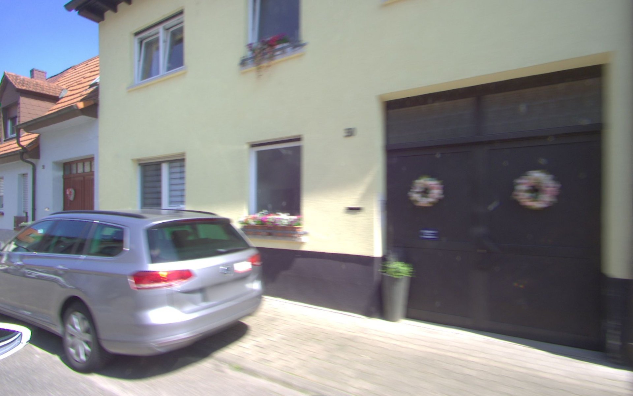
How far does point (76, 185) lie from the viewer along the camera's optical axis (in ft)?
32.1

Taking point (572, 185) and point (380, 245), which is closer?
point (572, 185)

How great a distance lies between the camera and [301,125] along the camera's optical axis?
16.9 ft

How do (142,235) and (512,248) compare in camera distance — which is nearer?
(142,235)

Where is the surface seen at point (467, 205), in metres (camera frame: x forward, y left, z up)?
(4.08, -1.90, -0.01)

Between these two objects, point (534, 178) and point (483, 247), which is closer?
point (534, 178)

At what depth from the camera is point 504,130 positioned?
3.95m

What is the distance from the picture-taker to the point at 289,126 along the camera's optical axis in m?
5.27

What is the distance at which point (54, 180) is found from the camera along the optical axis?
392 inches

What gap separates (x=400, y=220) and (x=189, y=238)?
279 cm

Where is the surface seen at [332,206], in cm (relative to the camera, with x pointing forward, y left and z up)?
(486, -23, -3)

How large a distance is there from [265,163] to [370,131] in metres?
2.69

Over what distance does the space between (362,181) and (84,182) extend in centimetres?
892

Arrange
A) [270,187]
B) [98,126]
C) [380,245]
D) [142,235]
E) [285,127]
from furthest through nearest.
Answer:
[98,126], [270,187], [285,127], [380,245], [142,235]

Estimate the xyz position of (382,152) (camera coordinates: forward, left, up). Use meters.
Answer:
(4.58, -0.94, 0.69)

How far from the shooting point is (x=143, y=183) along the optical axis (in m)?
7.79

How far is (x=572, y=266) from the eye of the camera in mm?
3528

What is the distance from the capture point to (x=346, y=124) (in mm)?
4697

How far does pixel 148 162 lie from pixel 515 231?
7.44 m

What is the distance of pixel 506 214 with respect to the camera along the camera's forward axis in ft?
12.8

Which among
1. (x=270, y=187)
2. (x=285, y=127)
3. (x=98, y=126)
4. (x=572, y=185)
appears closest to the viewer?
(x=572, y=185)

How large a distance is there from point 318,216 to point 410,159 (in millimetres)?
1571

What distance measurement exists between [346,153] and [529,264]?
266 cm
